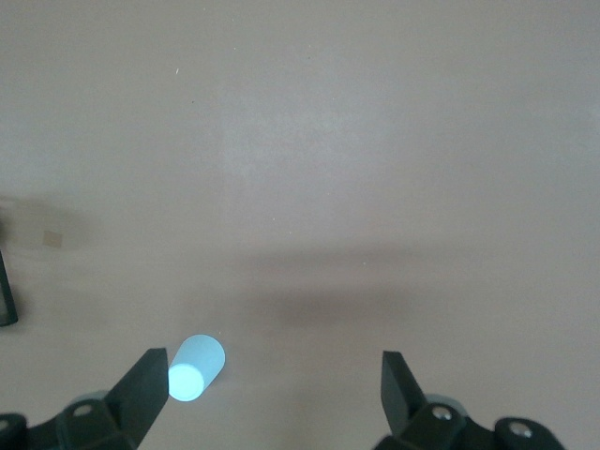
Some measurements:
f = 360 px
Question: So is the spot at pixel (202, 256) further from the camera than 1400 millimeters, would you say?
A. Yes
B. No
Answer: B.

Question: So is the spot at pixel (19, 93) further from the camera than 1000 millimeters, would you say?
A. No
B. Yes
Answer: A.

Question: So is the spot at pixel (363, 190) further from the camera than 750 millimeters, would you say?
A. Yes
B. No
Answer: B.

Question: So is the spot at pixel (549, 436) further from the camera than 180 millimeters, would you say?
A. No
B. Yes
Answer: A.

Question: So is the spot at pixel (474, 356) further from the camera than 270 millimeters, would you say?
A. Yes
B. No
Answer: A.

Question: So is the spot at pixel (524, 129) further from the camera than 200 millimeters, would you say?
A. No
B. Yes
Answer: B.

